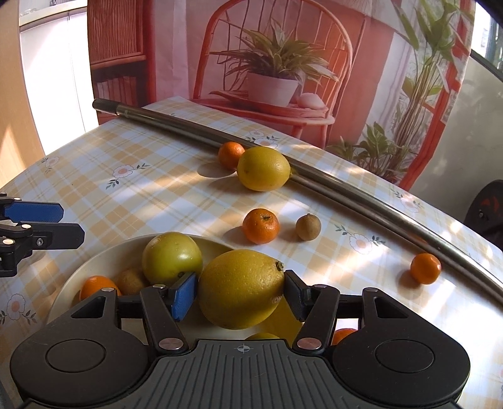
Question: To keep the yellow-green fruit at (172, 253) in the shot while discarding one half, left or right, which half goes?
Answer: Right

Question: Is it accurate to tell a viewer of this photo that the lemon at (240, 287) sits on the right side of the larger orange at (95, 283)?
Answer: Yes

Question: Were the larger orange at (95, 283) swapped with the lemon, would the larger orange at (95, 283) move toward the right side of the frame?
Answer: Yes

